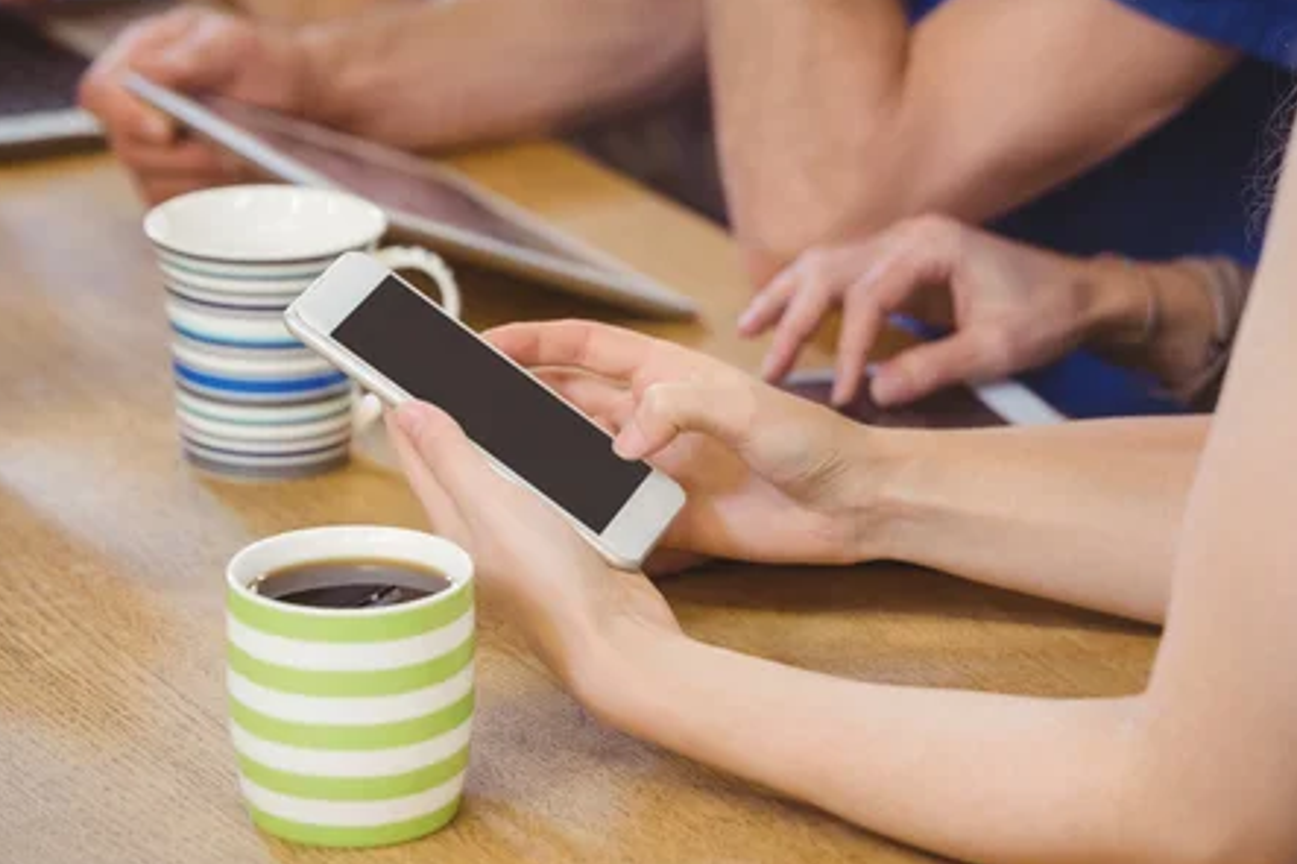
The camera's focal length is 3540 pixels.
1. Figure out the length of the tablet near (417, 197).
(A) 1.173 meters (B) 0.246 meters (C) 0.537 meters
(B)
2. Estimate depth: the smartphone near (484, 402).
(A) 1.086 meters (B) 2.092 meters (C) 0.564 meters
(A)
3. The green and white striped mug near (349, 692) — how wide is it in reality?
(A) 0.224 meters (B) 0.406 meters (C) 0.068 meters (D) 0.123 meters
(C)
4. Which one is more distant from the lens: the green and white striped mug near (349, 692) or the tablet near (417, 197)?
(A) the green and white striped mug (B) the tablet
(B)
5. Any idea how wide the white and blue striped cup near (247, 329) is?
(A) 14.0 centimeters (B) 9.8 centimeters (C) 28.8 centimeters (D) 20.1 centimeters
(B)
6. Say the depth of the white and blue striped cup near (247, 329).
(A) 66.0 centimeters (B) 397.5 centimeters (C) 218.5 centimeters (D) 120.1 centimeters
(D)
